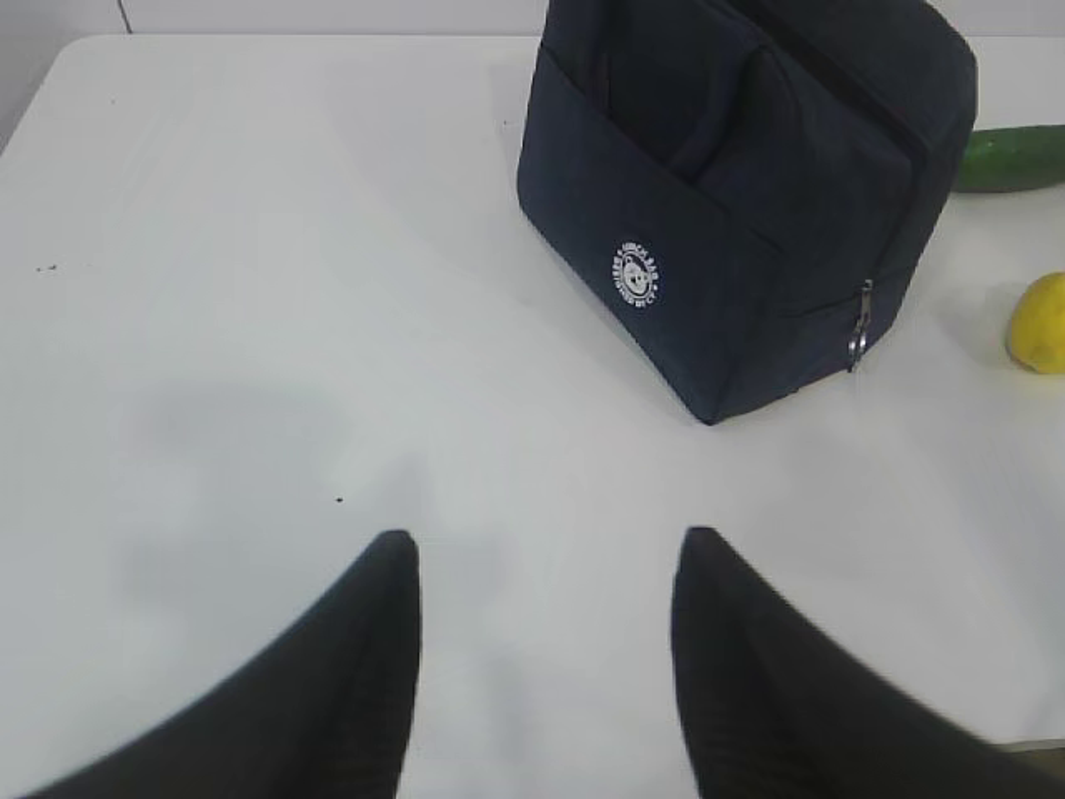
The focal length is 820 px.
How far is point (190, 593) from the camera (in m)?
0.365
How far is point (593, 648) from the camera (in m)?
0.359
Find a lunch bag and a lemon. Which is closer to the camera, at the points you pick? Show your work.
Lunch bag: at (733, 200), depth: about 36.4 cm
Lemon: at (1040, 322), depth: about 46.1 cm
Depths: 36.4 < 46.1
Closer: lunch bag
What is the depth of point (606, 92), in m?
0.411
